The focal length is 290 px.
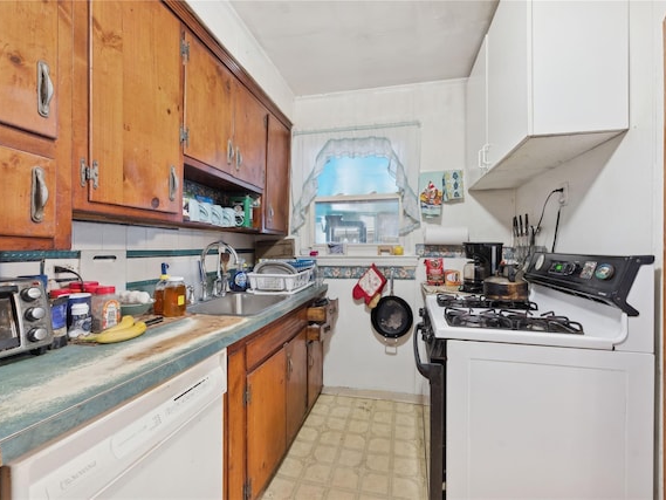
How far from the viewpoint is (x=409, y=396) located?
2.28 meters

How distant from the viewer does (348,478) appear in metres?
1.53

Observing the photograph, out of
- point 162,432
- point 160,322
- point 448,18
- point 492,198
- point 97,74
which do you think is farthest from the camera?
point 492,198

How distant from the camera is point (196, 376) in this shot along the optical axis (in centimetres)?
92

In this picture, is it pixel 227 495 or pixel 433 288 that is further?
pixel 433 288

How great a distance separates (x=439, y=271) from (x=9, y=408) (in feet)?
7.08

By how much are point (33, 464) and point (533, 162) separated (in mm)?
1976

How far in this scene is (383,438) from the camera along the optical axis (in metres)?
1.83

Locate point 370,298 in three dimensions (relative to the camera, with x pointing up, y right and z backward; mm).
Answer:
(-386, 306, -2310)

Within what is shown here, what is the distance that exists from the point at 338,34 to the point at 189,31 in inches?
34.7

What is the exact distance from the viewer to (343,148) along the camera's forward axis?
2409 millimetres

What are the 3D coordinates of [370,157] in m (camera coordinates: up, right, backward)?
(0.78, 0.32, -2.43)

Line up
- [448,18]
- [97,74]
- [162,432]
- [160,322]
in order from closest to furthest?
[162,432]
[97,74]
[160,322]
[448,18]

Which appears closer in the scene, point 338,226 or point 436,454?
point 436,454

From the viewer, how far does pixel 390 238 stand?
2.39 metres

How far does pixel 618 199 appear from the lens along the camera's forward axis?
1.08 m

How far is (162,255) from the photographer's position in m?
1.58

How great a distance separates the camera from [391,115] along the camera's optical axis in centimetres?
236

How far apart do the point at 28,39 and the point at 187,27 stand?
0.78m

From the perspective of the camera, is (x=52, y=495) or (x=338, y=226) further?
(x=338, y=226)

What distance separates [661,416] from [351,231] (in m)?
1.94

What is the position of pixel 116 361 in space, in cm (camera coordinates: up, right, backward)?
(-30, -58, -78)

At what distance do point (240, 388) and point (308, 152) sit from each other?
193 cm
